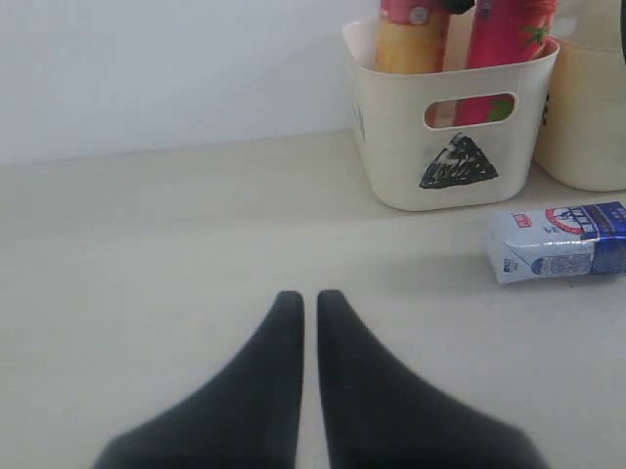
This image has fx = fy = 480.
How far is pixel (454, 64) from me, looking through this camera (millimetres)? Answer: 613 mm
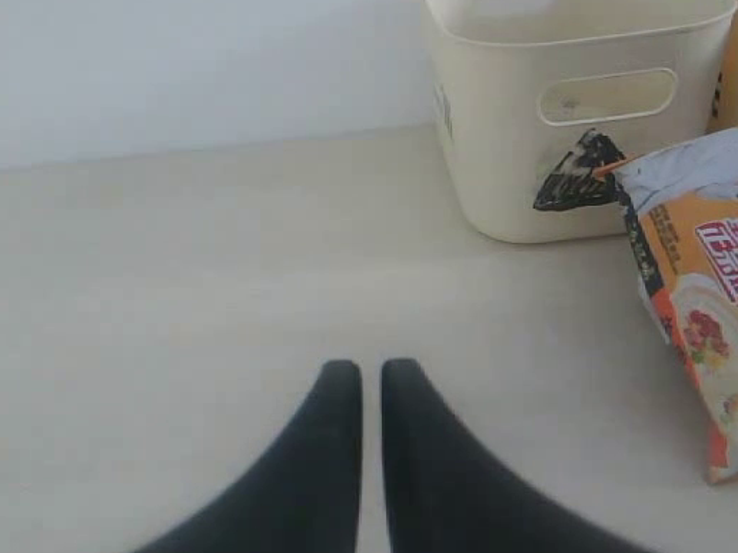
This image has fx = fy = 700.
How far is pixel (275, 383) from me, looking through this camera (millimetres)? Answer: 401 mm
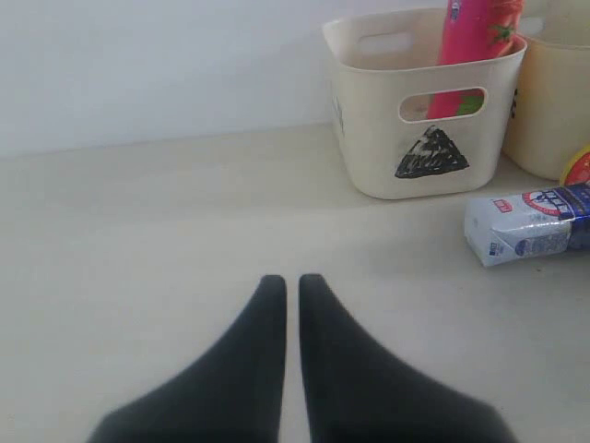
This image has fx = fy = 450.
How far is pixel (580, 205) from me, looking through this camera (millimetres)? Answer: 352 mm
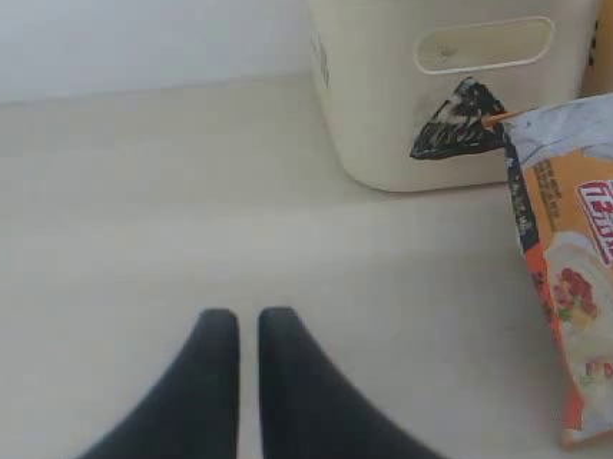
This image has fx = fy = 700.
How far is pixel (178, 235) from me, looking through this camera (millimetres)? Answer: 472 mm
